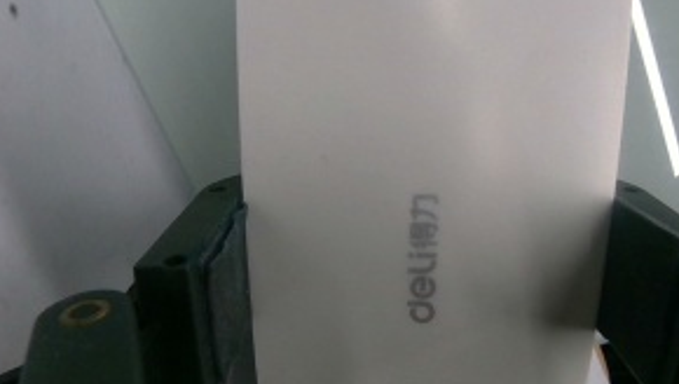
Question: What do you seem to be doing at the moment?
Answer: I seem to be gripping a pale object with a deli logo between my two jaws.

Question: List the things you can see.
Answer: pale deli-branded object, dark gripper jaws, pale grey surfaces, bright white strip

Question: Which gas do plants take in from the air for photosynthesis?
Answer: carbon dioxide

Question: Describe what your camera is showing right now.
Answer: A pale, flat-faced object with grey 'deli得力' lettering running up it fills the middle of the view. Dark gripper jaws press against its left and right sides. Behind it are plain pale grey surfaces, with a bright white strip at the upper right.

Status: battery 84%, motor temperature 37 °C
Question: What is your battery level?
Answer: My battery is at 84%.

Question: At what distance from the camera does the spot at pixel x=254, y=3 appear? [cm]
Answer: ~8.3 centimetres

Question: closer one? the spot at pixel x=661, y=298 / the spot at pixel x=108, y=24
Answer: The spot at pixel x=661, y=298

